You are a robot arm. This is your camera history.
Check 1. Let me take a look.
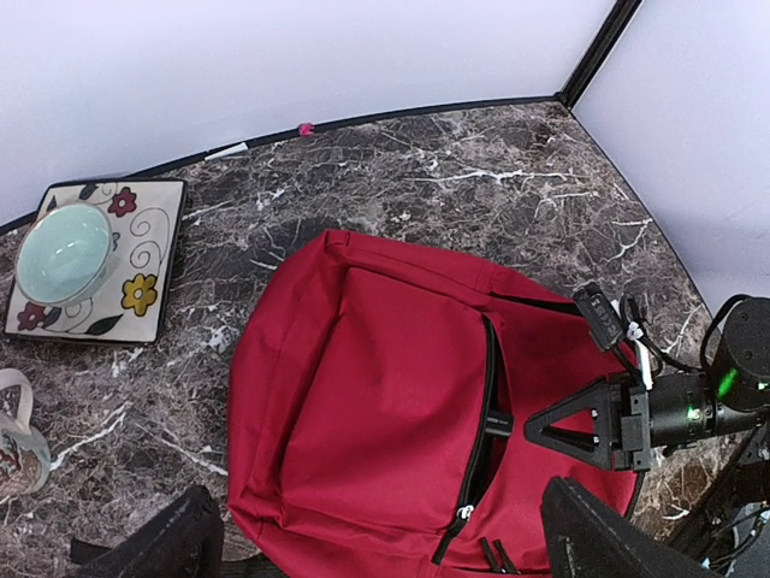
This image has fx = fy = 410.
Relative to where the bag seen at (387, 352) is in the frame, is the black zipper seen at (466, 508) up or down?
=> down
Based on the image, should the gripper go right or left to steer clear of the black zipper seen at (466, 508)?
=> left
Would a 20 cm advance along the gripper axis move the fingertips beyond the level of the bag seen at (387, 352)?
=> no
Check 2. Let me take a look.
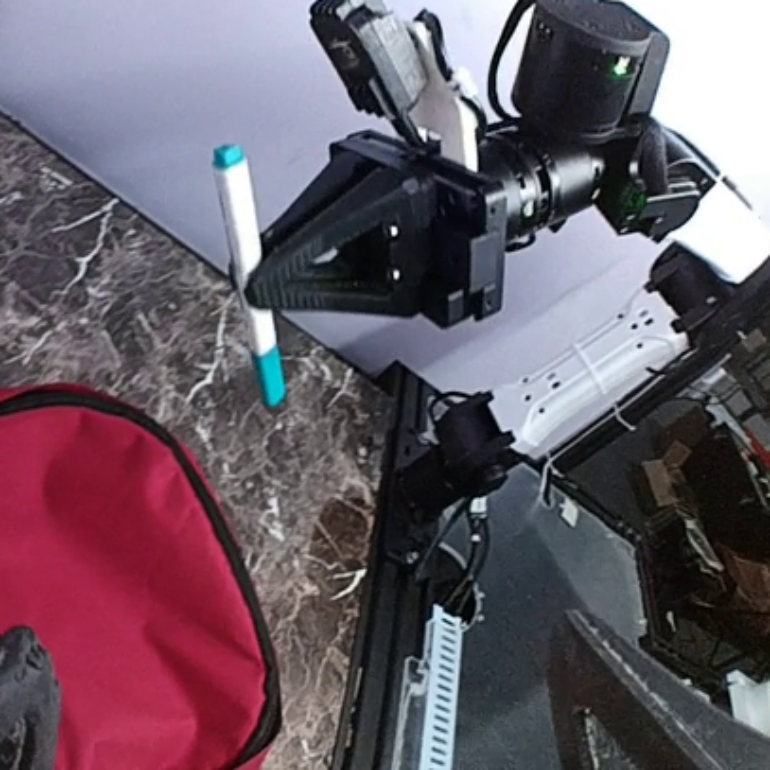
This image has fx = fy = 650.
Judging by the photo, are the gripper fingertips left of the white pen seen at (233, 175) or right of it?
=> right
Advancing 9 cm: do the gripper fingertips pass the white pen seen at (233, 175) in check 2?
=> no
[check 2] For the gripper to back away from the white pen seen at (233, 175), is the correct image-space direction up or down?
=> down
